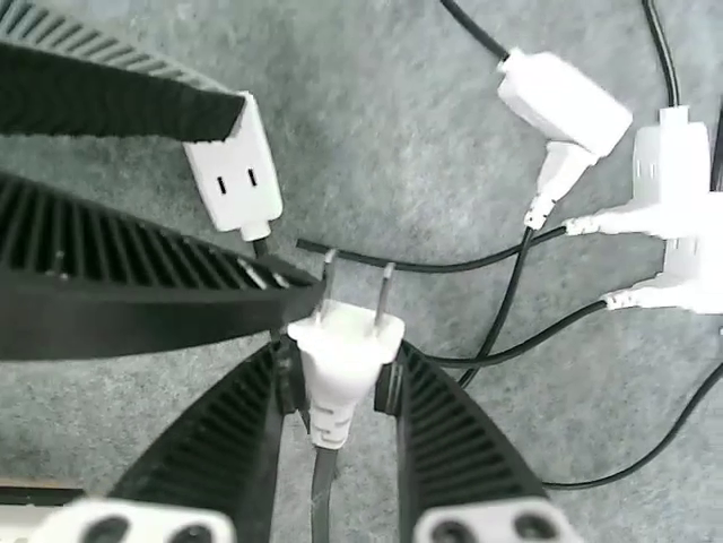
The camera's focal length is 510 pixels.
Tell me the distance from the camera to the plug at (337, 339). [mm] 114
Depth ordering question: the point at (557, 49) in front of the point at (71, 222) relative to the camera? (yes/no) no
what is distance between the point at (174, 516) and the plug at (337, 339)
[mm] 50
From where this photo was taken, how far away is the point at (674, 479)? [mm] 301
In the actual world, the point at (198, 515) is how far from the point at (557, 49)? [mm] 229
